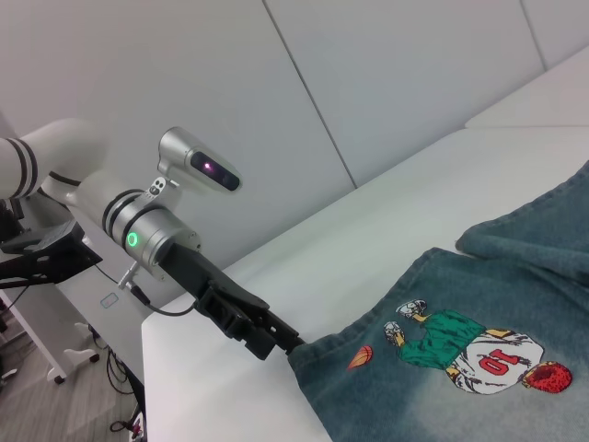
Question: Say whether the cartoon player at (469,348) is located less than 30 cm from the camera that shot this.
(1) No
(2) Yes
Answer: (1) No

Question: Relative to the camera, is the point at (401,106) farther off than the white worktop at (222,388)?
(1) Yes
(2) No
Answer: (1) Yes

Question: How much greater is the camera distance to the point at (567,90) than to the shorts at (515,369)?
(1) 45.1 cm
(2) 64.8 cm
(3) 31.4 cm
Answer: (1) 45.1 cm

